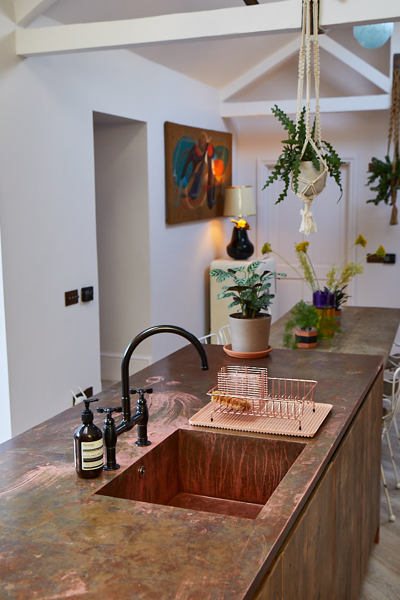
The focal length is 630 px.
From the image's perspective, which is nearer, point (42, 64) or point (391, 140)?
point (42, 64)

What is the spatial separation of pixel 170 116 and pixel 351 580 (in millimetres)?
3960

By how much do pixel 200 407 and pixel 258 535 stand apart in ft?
2.88

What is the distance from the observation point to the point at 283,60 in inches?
236

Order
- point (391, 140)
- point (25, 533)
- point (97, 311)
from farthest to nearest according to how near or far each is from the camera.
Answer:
1. point (391, 140)
2. point (97, 311)
3. point (25, 533)

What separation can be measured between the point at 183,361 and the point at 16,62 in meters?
1.89

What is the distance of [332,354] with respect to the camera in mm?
2871

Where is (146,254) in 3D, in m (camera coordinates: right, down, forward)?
(-0.43, -0.36, 4.99)

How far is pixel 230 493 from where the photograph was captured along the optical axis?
202 centimetres

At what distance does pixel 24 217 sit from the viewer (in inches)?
138

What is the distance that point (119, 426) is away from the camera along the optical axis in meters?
1.77

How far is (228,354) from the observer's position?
287 cm

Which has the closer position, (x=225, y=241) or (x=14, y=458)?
(x=14, y=458)

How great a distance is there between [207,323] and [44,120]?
3.08 metres

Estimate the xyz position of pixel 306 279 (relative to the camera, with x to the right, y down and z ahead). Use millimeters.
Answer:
(734, -144, 4325)

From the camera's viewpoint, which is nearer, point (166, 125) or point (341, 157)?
point (166, 125)

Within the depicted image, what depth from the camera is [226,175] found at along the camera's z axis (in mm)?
6461

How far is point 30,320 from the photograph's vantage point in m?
3.58

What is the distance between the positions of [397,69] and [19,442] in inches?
203

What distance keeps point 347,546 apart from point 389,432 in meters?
2.56

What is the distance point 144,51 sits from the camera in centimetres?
471

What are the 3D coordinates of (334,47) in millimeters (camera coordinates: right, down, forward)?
(1256, -2352, 5832)

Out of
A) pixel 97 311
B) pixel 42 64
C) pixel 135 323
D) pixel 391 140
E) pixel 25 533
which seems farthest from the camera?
pixel 391 140
